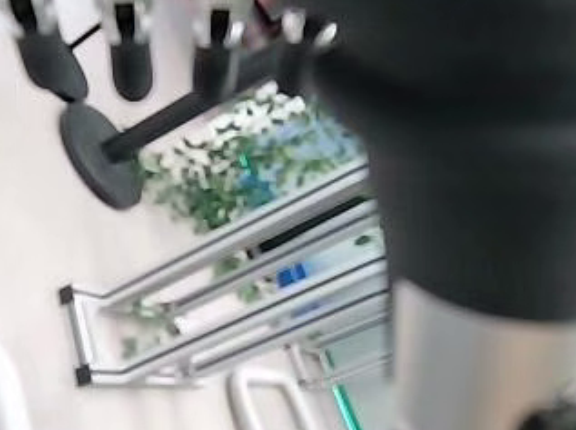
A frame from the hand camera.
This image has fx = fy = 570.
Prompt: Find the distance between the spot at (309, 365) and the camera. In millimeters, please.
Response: 1905mm

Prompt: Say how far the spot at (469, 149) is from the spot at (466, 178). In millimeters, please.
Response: 3mm

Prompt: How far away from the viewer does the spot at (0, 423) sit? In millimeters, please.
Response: 639mm

